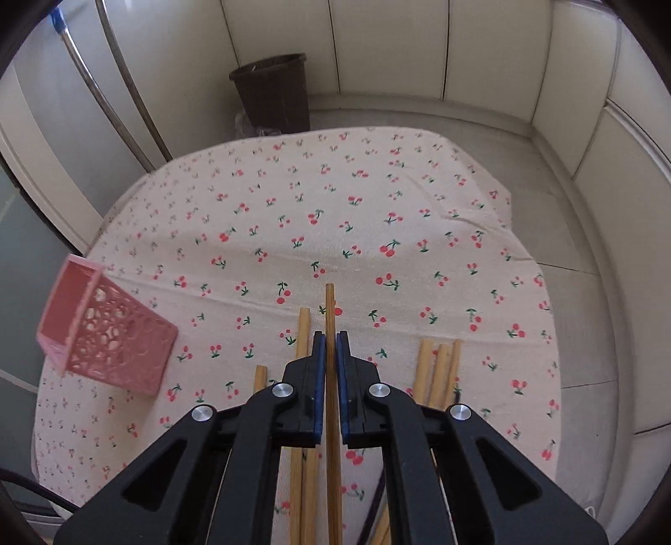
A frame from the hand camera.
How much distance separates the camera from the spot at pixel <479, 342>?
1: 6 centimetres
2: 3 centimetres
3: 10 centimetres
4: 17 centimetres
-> 4: 17 centimetres
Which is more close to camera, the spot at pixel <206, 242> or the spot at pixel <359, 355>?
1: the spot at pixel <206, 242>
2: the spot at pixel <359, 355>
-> 2: the spot at pixel <359, 355>
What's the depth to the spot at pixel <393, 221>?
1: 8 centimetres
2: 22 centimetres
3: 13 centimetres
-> 2: 22 centimetres
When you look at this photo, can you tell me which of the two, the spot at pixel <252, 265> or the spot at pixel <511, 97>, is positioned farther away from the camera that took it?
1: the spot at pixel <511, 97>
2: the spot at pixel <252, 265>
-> 1: the spot at pixel <511, 97>
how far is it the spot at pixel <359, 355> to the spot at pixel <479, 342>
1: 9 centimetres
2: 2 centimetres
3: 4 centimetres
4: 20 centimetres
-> 1: 9 centimetres
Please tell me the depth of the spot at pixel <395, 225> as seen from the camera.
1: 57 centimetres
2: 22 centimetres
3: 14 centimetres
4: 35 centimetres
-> 2: 22 centimetres
